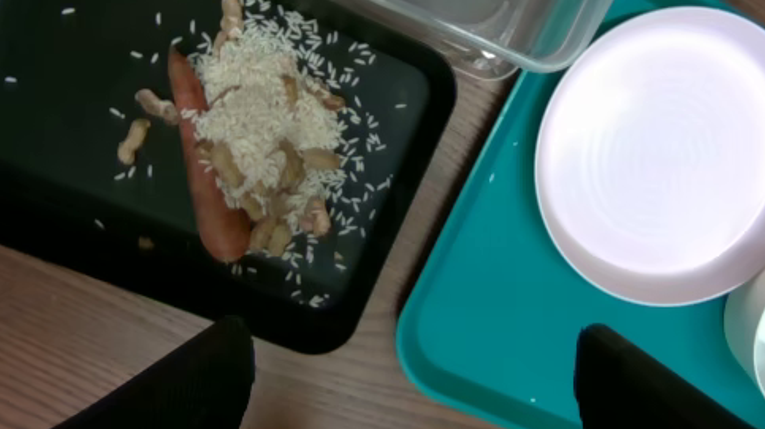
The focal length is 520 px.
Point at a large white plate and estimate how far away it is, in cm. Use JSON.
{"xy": [677, 155], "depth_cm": 33.4}
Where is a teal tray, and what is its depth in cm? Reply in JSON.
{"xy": [501, 306], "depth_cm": 34.1}
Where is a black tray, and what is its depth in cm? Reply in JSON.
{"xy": [15, 184], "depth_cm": 30.2}
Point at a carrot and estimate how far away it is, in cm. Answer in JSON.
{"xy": [222, 223], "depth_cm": 29.2}
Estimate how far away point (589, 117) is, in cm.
32.3
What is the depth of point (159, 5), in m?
0.295
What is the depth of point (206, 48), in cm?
30.0
